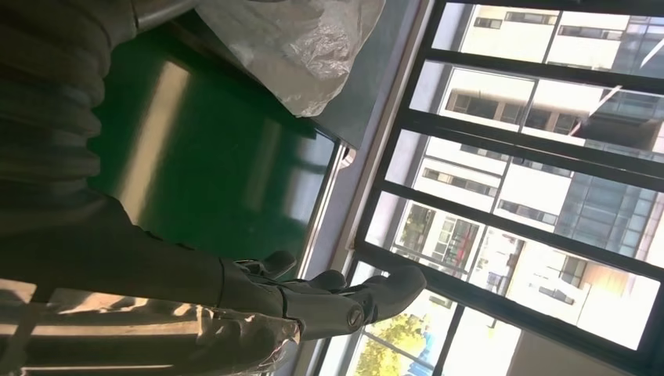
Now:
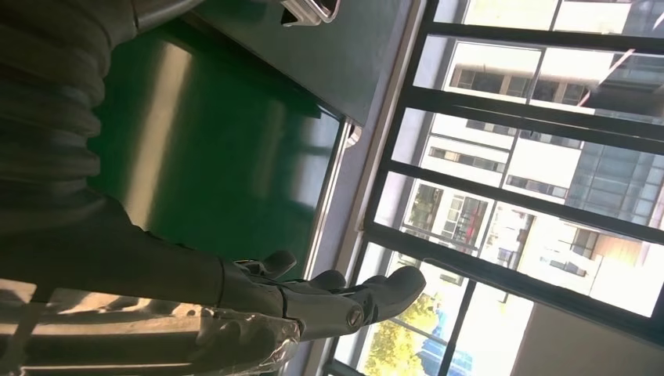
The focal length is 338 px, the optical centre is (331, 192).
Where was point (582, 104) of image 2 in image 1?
[572, 134]
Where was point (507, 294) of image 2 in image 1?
[495, 320]
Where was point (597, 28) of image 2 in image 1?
[587, 62]
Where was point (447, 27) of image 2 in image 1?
[444, 54]
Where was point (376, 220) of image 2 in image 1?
[367, 239]
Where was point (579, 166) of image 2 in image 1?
[569, 194]
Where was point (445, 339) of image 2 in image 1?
[431, 363]
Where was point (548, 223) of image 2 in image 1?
[538, 249]
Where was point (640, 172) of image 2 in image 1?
[627, 203]
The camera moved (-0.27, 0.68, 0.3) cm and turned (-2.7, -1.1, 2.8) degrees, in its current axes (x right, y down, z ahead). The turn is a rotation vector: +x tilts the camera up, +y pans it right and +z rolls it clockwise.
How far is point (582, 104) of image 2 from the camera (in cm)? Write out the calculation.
In image 1: (572, 134)
Lens distortion: small
Without the rotation = (572, 134) rotated by (2.7, 1.1, -2.8) degrees = (581, 104)
Shift in x = 581 - 582 = -1 px, too small to triangulate
Depth by eye: about 226.5 cm
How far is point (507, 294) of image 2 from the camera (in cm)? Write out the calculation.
In image 1: (495, 320)
Lens distortion: small
Without the rotation = (495, 320) rotated by (2.7, 1.1, -2.8) degrees = (506, 295)
Shift in x = 506 - 507 = -1 px, too small to triangulate
Depth by eye: about 227.2 cm
